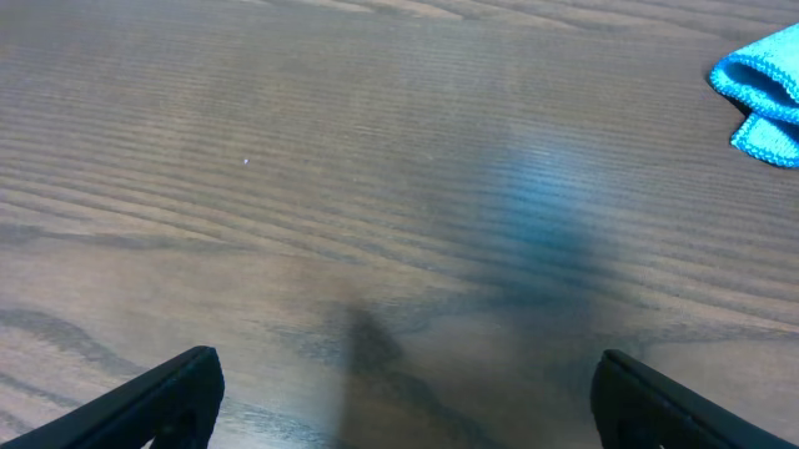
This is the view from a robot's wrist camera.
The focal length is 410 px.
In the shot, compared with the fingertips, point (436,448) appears lower.
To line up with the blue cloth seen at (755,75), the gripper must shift right.
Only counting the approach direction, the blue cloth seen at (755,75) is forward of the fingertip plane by 0.154 m.
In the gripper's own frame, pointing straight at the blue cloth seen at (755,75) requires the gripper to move up.
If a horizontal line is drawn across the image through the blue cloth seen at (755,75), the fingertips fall below it.
